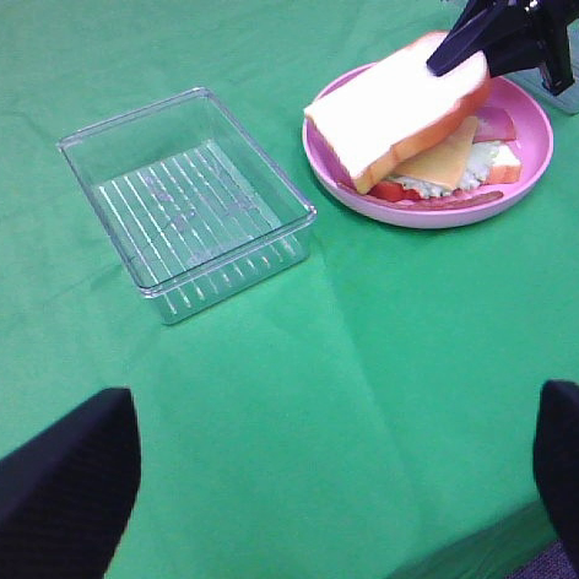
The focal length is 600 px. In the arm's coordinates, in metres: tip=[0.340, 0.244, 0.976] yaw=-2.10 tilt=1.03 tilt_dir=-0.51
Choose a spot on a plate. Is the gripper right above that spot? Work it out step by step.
Plate: at (521, 164)
Where the gripper would land: below the image
Offset right in the image ≈ 0.155 m
Offset up in the image ≈ 0.327 m
Image right, in the arm's axes = (cos(yaw), sin(yaw)) = (cos(-2.10), sin(-2.10)) = (-0.505, -0.863)
Image up, in the arm's axes = (-sin(yaw), cos(yaw)) = (0.863, -0.505)
Move = offset right * image right + offset up * image up = 0.155 * (-0.505, -0.863) + 0.327 * (0.863, -0.505) = (0.204, -0.299) m
New position = tip + move = (0.340, 0.244) + (0.204, -0.299) = (0.544, -0.055) m
Distance to move = sqrt(0.204^2 + (-0.299)^2) = 0.362 m
Lined up (within 0.02 m)? 0.362 >= 0.02, so no
